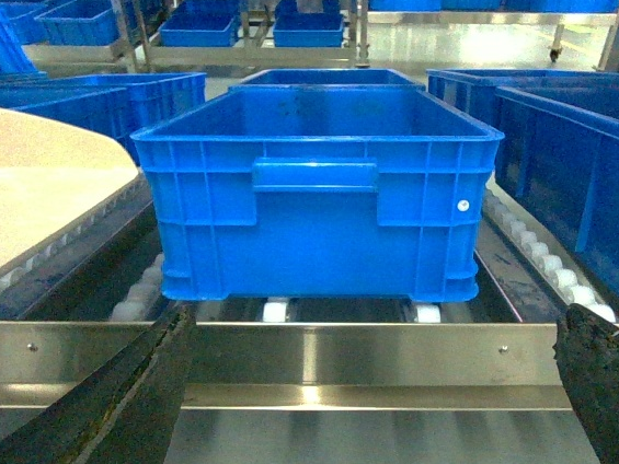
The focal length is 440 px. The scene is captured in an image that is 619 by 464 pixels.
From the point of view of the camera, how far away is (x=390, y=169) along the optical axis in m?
0.367

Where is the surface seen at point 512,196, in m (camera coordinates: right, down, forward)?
(0.338, -0.059, 0.710)

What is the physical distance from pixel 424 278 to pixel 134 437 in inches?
14.40

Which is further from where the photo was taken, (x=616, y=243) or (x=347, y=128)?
(x=347, y=128)

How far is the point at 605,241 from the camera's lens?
44.4 cm

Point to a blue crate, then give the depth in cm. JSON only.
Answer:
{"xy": [319, 204], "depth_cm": 38.7}

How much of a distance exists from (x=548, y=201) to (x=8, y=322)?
636 millimetres

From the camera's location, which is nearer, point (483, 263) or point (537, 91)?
point (483, 263)

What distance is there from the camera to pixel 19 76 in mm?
1072

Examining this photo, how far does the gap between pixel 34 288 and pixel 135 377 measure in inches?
16.87

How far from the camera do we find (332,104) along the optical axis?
30.08 inches

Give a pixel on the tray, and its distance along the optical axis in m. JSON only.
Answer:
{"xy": [319, 247], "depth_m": 0.407}

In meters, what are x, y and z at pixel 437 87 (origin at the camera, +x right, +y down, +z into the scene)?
(0.298, -0.337, 0.999)

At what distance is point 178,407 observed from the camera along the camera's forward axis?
9.3cm

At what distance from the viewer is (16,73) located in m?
1.085

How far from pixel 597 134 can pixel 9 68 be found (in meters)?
1.259

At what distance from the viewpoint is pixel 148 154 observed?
382mm

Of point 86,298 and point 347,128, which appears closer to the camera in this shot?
point 86,298

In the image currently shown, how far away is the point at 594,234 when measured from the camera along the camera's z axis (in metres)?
0.468
